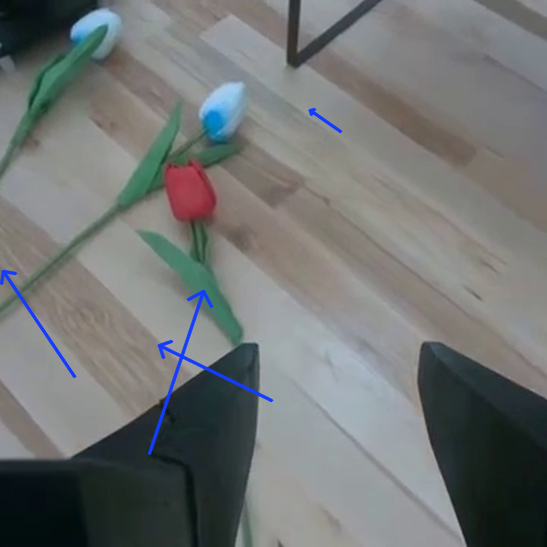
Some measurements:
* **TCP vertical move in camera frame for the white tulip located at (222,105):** up
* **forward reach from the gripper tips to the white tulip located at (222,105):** 31.8 centimeters
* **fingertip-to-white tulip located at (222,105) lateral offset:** left 6.9 centimeters
